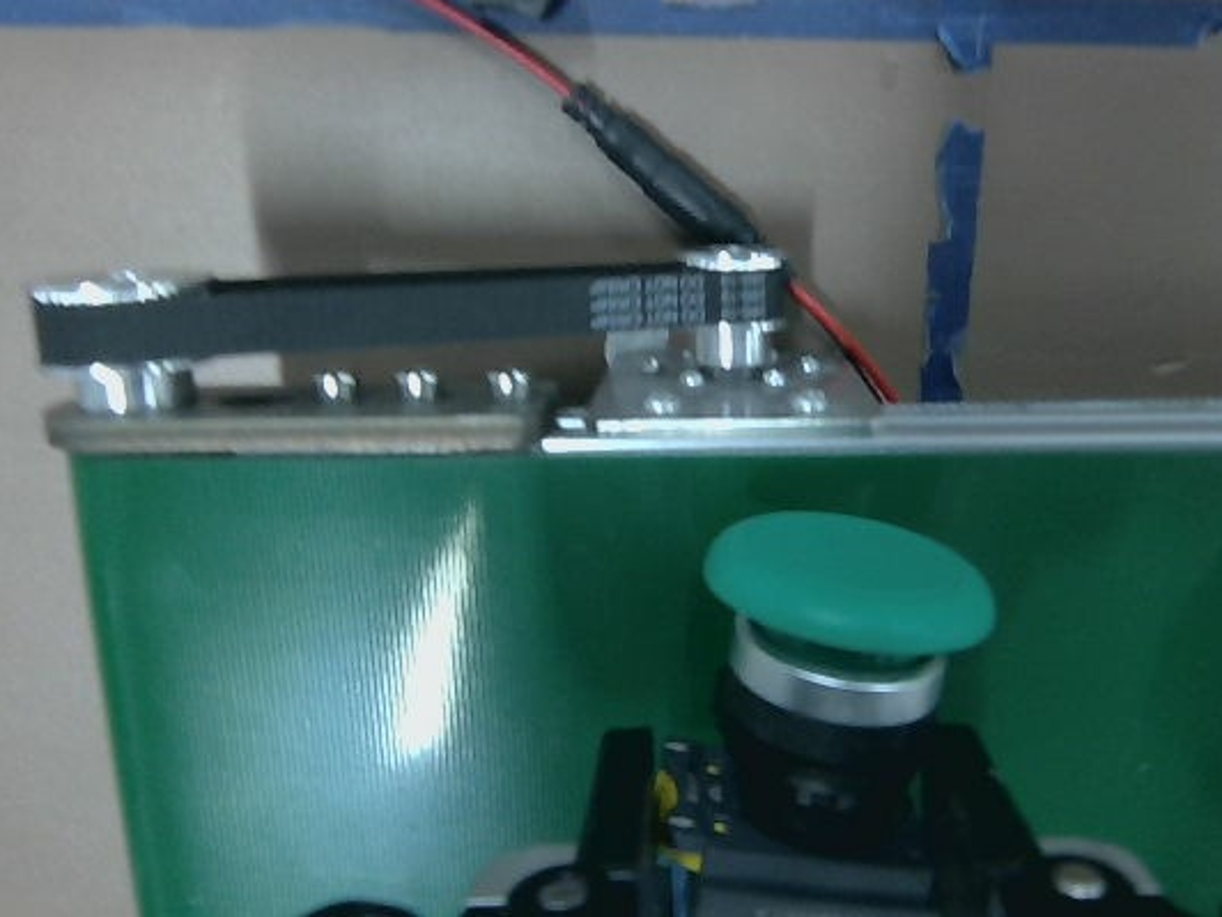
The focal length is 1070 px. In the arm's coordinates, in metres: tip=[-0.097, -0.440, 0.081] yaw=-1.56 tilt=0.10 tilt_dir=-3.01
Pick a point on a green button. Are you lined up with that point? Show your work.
Green button: pixel (841, 582)
Where the gripper would land: (784, 790)
Error right in the picture ≈ 0.007 m
Error up in the picture ≈ 0.036 m
Picture right, in the arm's axes = (cos(yaw), sin(yaw)) = (cos(-1.56), sin(-1.56)) = (0.011, -1.000)
Picture up, in the arm's axes = (-sin(yaw), cos(yaw)) = (1.000, 0.011)
Move = error right × picture right + error up × picture up = 0.007 × (0.011, -1.000) + 0.036 × (1.000, 0.011) = (0.036, -0.007) m
Target = tip + move = (-0.097, -0.440) + (0.036, -0.007) = (-0.061, -0.447) m
Length of the move = √(0.036² + (-0.007)²) = 0.037 m
Lined up (within 0.02 m)? 0.037 ≥ 0.02, so no
